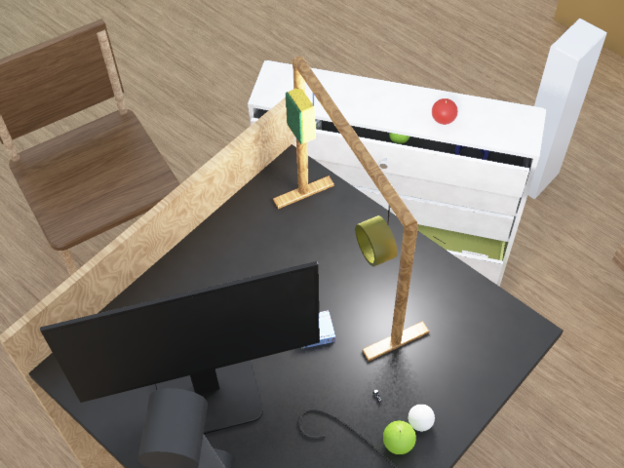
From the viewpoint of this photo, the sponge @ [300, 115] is 1.96 meters away.
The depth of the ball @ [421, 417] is 1.93 meters.
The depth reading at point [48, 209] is 2.82 meters.
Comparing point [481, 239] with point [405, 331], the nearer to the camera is point [405, 331].
